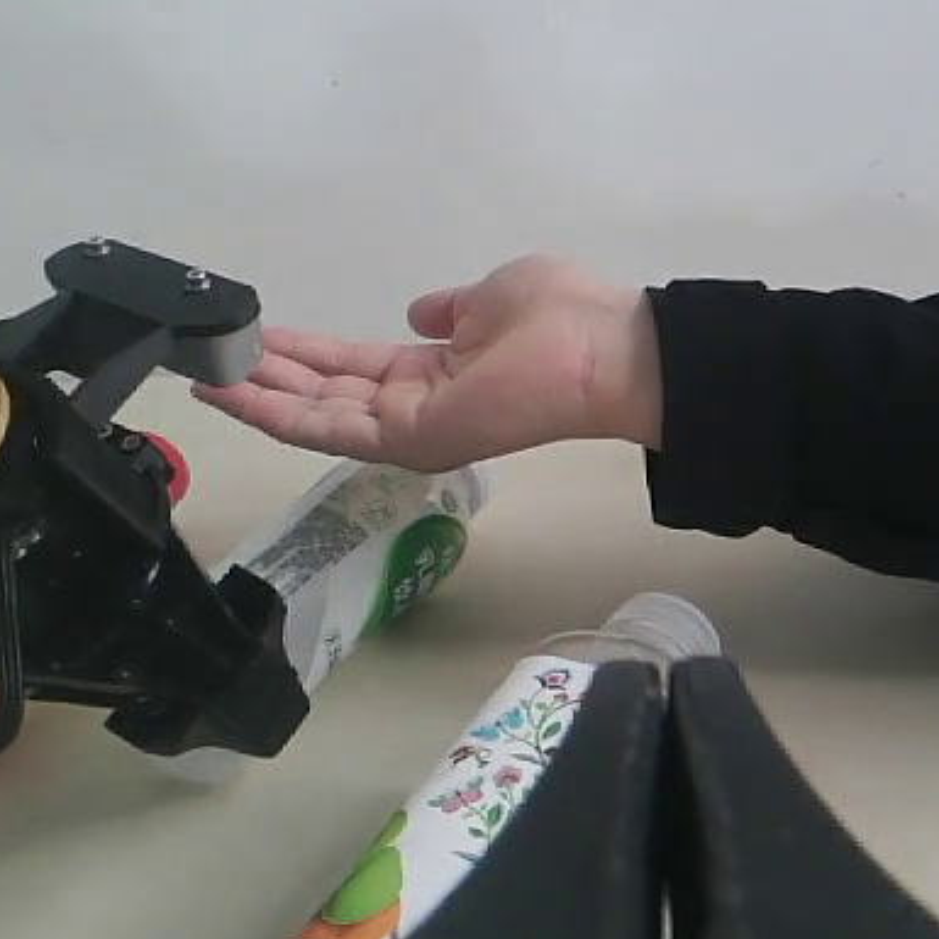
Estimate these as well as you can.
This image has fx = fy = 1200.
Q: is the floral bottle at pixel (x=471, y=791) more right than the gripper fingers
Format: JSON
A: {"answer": false}
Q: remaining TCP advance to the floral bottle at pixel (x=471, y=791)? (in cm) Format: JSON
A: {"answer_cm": 16}
